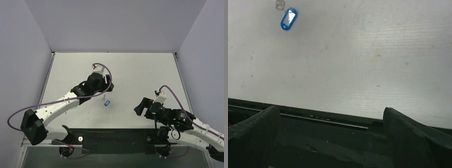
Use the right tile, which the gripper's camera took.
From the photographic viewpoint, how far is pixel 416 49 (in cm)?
28.0

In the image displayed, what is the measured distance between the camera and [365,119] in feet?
1.078

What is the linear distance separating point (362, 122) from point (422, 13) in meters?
0.195

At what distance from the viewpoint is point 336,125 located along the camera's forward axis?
0.356 metres

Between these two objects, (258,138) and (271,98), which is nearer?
(258,138)

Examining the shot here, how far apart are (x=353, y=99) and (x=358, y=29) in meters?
0.121

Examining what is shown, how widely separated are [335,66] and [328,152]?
16.9cm

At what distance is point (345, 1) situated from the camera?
1.066 feet

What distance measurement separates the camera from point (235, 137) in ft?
0.274

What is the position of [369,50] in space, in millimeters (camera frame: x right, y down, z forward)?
(48, -54, 314)

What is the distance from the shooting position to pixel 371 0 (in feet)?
0.998

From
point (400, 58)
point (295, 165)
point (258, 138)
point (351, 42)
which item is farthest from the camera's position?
point (295, 165)

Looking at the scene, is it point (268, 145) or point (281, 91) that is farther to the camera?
point (281, 91)

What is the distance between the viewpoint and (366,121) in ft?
1.074

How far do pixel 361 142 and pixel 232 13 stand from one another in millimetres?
441

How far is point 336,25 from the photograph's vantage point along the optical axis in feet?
1.105

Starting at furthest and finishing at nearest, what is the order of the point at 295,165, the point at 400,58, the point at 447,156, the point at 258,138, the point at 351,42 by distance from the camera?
the point at 295,165 > the point at 351,42 > the point at 400,58 > the point at 258,138 > the point at 447,156

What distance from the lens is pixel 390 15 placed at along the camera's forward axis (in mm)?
294

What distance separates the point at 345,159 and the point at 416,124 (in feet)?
0.898

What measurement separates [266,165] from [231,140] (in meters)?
0.050

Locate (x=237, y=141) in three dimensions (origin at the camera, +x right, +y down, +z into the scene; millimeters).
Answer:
(-47, 26, 83)

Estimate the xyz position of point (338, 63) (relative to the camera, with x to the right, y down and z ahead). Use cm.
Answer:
(-0.3, -3.8, 34.2)

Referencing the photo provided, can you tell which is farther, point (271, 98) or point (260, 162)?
point (271, 98)
